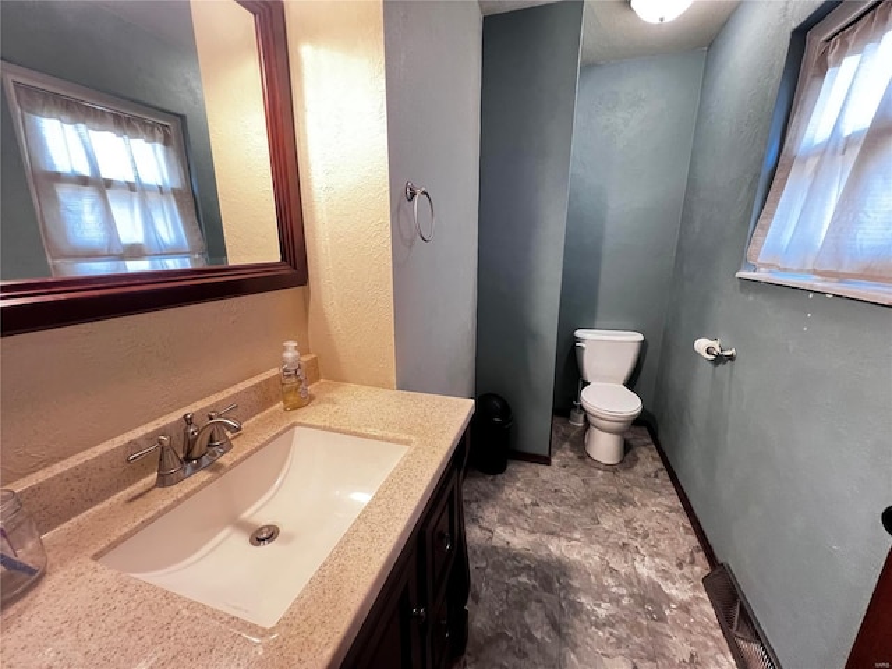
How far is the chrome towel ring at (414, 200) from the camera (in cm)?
107.6
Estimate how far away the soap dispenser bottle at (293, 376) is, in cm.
94.7
